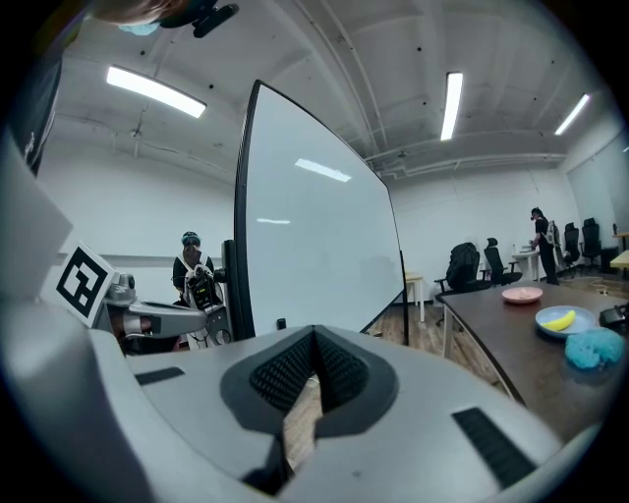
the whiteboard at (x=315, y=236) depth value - 41 cm
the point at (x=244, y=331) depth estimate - 22 cm
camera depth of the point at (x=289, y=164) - 37 cm
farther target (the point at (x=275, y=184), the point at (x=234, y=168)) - the point at (x=234, y=168)
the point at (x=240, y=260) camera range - 24 cm
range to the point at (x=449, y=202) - 251 cm
